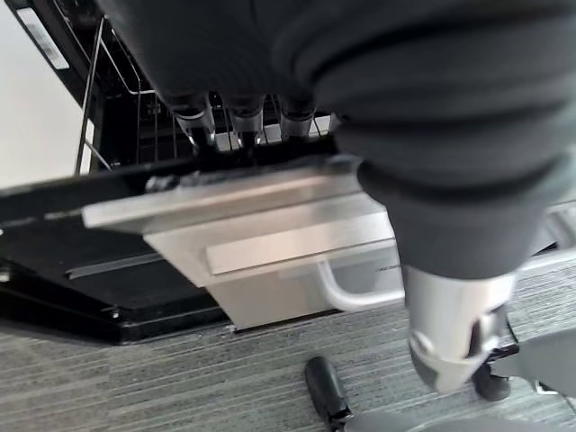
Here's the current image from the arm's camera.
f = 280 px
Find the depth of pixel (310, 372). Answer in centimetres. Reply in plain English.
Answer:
Measured from the camera, pixel (310, 372) is 63.2 cm away.
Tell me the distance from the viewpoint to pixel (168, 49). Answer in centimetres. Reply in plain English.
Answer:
Along the camera's viewing axis, pixel (168, 49) is 7.1 cm out.
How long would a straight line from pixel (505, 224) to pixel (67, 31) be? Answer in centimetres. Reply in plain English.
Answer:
The straight-line distance between pixel (505, 224) and pixel (67, 31) is 45.7 cm.
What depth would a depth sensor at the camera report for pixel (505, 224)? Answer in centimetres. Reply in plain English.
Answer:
In this image, the depth of pixel (505, 224) is roughly 6.5 cm.
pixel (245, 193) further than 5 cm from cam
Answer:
yes
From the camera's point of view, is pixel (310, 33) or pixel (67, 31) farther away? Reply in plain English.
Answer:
Comparing pixel (67, 31) with pixel (310, 33), the object at greater depth is pixel (67, 31).
